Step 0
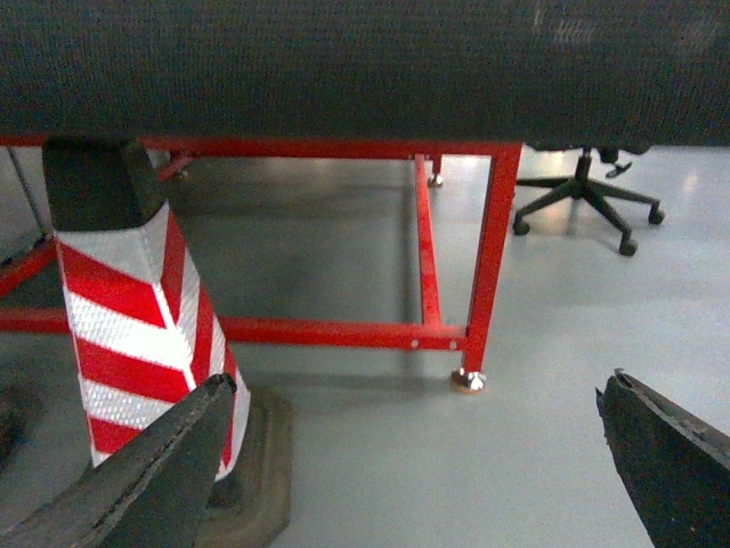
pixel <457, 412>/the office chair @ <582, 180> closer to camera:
Pixel <457, 412>
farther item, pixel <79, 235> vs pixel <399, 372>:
Pixel <399, 372>
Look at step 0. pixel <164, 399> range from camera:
25.5 inches
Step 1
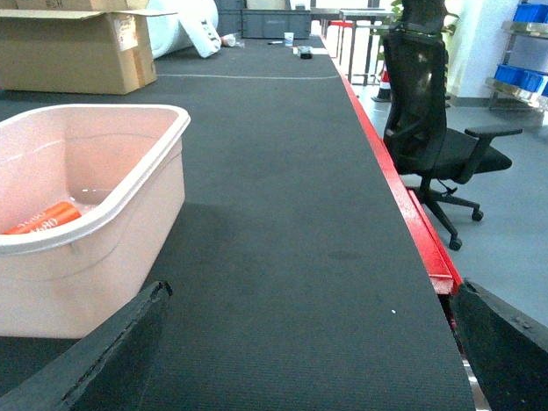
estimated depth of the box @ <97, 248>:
11.2 inches
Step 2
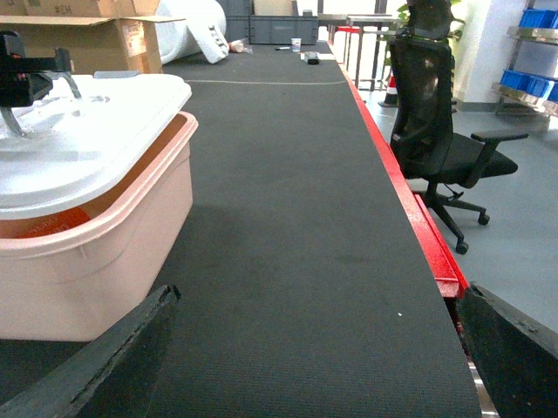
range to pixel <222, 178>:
27.2 inches
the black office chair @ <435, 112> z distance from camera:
60.1 inches
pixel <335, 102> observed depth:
47.1 inches
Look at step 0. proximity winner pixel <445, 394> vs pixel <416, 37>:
Pixel <416, 37>
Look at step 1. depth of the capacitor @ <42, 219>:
17.2 inches
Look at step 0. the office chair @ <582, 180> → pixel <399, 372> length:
44.5 inches
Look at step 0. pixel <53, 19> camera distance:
6.2 inches
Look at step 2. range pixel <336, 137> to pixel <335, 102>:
13.7 inches
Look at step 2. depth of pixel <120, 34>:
43.3 inches
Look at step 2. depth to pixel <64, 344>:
13.6 inches
